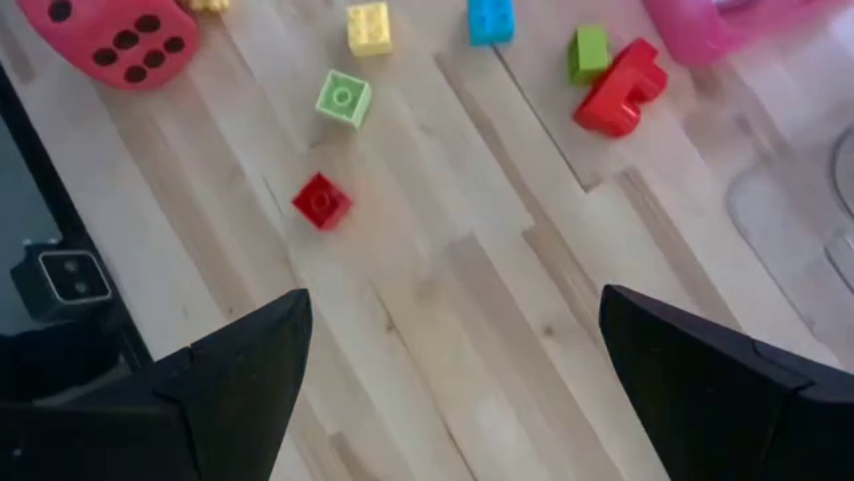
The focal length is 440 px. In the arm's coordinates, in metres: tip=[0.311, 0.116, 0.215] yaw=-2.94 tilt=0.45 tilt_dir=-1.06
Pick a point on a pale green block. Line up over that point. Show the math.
Pale green block: at (344, 92)
Going straight down, the gripper lands at: (482, 279)
Error right in the picture ≈ -0.101 m
Error up in the picture ≈ 0.140 m
Picture right, in the arm's axes = (cos(yaw), sin(yaw)) = (cos(-2.94), sin(-2.94)) = (-0.980, -0.200)
Picture up, in the arm's axes = (-sin(yaw), cos(yaw)) = (0.200, -0.980)
Move = error right · picture right + error up · picture up = -0.101 · (-0.980, -0.200) + 0.140 · (0.200, -0.980) = (0.127, -0.117) m
New position = tip + move = (0.311, 0.116) + (0.127, -0.117) = (0.438, -0.001) m
Length of the move = √(0.127² + (-0.117)²) = 0.173 m
Already lined up (within 0.02 m)? 0.173 ≥ 0.02, so no
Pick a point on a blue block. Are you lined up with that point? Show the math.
Blue block: at (482, 19)
Going straight down, the gripper lands at: (482, 279)
Error right in the picture ≈ 0.002 m
Error up in the picture ≈ 0.193 m
Picture right, in the arm's axes = (cos(yaw), sin(yaw)) = (cos(-2.94), sin(-2.94)) = (-0.980, -0.200)
Picture up, in the arm's axes = (-sin(yaw), cos(yaw)) = (0.200, -0.980)
Move = error right · picture right + error up · picture up = 0.002 · (-0.980, -0.200) + 0.193 · (0.200, -0.980) = (0.037, -0.190) m
New position = tip + move = (0.311, 0.116) + (0.037, -0.190) = (0.348, -0.074) m
Length of the move = √(0.037² + (-0.190)²) = 0.194 m
Lined up (within 0.02 m)? 0.194 ≥ 0.02, so no
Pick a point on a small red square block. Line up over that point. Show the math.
Small red square block: at (322, 201)
Going straight down, the gripper lands at: (482, 279)
Error right in the picture ≈ -0.117 m
Error up in the picture ≈ 0.059 m
Picture right, in the arm's axes = (cos(yaw), sin(yaw)) = (cos(-2.94), sin(-2.94)) = (-0.980, -0.200)
Picture up, in the arm's axes = (-sin(yaw), cos(yaw)) = (0.200, -0.980)
Move = error right · picture right + error up · picture up = -0.117 · (-0.980, -0.200) + 0.059 · (0.200, -0.980) = (0.126, -0.034) m
New position = tip + move = (0.311, 0.116) + (0.126, -0.034) = (0.437, 0.082) m
Length of the move = √(0.126² + (-0.034)²) = 0.131 m
Already lined up (within 0.02 m)? 0.131 ≥ 0.02, so no
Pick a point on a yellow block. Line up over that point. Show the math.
Yellow block: at (368, 27)
Going straight down, the gripper lands at: (482, 279)
Error right in the picture ≈ -0.084 m
Error up in the picture ≈ 0.191 m
Picture right, in the arm's axes = (cos(yaw), sin(yaw)) = (cos(-2.94), sin(-2.94)) = (-0.980, -0.200)
Picture up, in the arm's axes = (-sin(yaw), cos(yaw)) = (0.200, -0.980)
Move = error right · picture right + error up · picture up = -0.084 · (-0.980, -0.200) + 0.191 · (0.200, -0.980) = (0.121, -0.170) m
New position = tip + move = (0.311, 0.116) + (0.121, -0.170) = (0.432, -0.054) m
Length of the move = √(0.121² + (-0.170)²) = 0.209 m
Already lined up (within 0.02 m)? 0.209 ≥ 0.02, so no
